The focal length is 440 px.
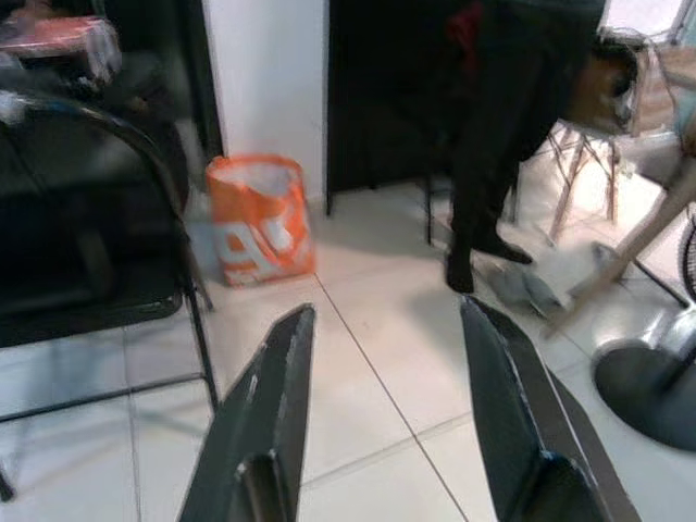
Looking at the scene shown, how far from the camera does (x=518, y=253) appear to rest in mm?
1418

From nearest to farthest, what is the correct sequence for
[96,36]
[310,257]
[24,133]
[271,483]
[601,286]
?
1. [271,483]
2. [24,133]
3. [96,36]
4. [601,286]
5. [310,257]

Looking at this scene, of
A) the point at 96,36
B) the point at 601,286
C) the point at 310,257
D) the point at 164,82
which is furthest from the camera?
the point at 310,257

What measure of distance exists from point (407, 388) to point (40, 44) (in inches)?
35.63

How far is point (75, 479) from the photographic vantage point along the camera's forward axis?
2.716ft

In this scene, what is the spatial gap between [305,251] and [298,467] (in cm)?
116.8

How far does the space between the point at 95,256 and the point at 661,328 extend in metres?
1.388

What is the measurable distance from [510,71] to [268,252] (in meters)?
0.728

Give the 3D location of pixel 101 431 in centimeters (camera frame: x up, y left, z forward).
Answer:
(-35.6, 51.0, 89.9)

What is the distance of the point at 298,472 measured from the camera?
8.2cm

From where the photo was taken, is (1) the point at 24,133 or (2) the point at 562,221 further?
(2) the point at 562,221

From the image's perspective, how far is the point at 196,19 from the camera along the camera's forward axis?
1.082 m

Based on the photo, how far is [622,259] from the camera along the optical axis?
3.211 ft

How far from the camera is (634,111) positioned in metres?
1.253

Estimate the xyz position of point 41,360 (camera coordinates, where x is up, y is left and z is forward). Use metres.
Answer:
(-0.240, 0.719, 1.022)

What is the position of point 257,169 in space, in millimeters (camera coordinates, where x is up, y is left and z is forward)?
(257, 274, 1289)

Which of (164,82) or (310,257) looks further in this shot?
(310,257)

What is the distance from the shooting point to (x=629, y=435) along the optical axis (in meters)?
0.949

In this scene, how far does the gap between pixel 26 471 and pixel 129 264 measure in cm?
46.3

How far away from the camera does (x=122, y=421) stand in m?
0.915

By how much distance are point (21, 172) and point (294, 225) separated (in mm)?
649

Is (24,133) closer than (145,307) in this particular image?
Yes

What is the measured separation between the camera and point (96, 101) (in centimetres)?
61.9
